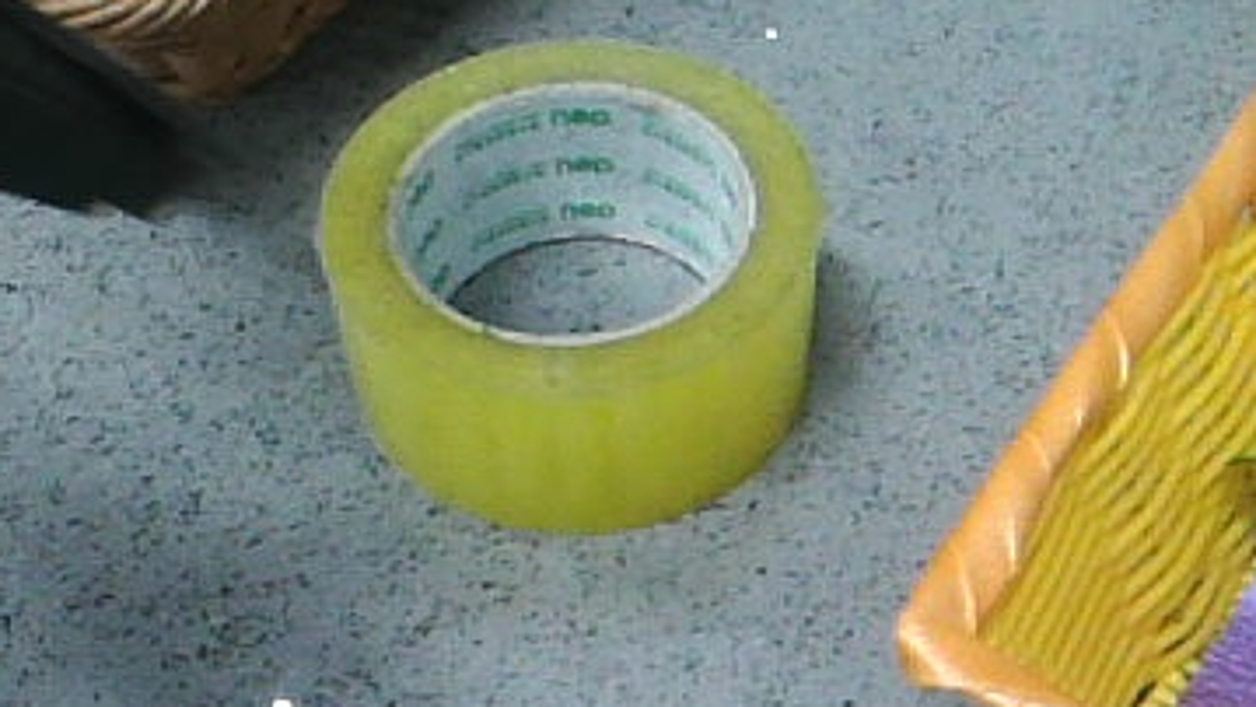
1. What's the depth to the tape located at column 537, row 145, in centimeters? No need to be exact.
41 centimeters
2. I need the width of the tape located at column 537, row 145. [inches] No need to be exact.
4 inches
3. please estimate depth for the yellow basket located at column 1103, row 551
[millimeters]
324 millimeters
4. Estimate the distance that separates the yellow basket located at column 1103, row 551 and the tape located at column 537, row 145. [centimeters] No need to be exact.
17 centimeters
